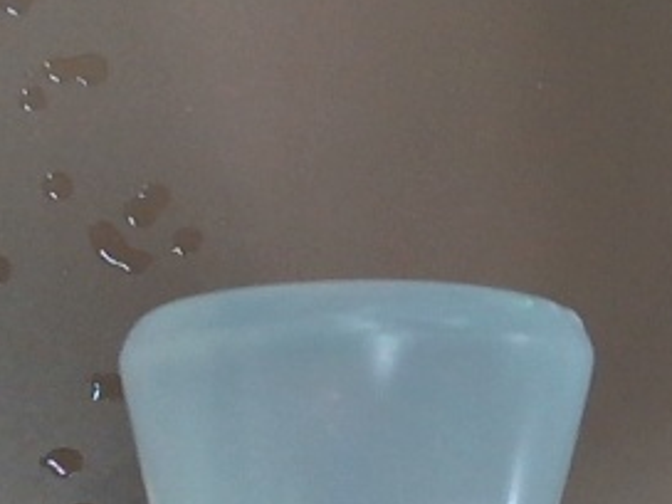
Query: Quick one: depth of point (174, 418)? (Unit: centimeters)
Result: Point (174, 418) sits about 12.3 cm away.
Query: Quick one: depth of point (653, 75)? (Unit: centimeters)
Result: Point (653, 75) sits about 48.1 cm away.
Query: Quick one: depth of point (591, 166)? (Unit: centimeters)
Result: Point (591, 166) sits about 47.9 cm away.
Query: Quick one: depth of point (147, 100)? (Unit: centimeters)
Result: Point (147, 100) sits about 36.6 cm away.
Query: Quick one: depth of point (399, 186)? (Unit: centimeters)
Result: Point (399, 186) sits about 42.8 cm away.
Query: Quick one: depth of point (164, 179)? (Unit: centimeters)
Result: Point (164, 179) sits about 37.7 cm away.
